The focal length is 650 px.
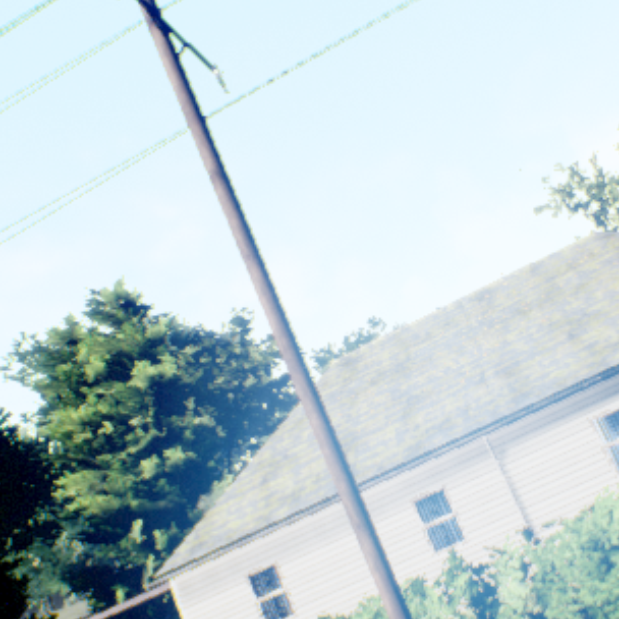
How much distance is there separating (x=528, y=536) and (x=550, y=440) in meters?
8.43

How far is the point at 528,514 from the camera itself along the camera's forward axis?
15.2m

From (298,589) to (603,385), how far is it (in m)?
9.58

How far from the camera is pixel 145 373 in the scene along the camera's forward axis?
4689 centimetres

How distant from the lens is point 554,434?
15212mm

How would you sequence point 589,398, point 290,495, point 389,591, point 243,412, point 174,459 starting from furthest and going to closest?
point 243,412, point 174,459, point 290,495, point 589,398, point 389,591

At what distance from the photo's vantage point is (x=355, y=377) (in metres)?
21.4

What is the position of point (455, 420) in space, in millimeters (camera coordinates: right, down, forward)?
(3855, 2946, 16525)

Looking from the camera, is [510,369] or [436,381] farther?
[436,381]

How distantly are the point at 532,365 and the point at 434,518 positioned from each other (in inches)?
188

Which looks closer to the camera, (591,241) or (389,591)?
(389,591)

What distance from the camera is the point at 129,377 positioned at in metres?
49.6

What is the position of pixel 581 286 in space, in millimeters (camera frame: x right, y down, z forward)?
(8100, -679, 18249)

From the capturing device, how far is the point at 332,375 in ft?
73.5

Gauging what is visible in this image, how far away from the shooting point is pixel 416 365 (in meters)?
19.9

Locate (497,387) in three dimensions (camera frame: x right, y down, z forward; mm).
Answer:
(5036, 2118, 16594)

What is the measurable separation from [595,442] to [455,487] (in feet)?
12.2

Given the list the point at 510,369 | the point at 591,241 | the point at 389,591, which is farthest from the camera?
the point at 591,241

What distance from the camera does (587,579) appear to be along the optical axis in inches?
250

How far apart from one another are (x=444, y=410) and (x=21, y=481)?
56.6m

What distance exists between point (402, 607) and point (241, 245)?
4.20 meters

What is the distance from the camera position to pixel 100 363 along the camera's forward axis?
49.4 metres
